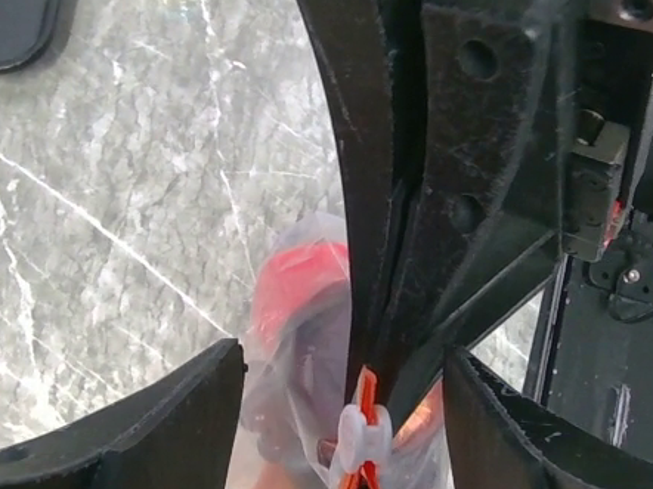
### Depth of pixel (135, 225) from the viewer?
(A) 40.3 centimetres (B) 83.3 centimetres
A

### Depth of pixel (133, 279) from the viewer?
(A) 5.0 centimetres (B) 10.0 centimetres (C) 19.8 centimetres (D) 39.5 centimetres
D

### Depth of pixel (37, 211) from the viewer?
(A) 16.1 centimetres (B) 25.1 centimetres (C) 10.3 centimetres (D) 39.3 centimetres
D

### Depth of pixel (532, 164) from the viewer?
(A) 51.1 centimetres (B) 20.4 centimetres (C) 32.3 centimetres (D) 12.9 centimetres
D

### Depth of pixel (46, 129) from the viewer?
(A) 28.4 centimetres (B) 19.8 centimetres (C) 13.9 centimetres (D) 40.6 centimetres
D

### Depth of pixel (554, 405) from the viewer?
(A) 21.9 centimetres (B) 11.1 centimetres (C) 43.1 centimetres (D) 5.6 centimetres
C

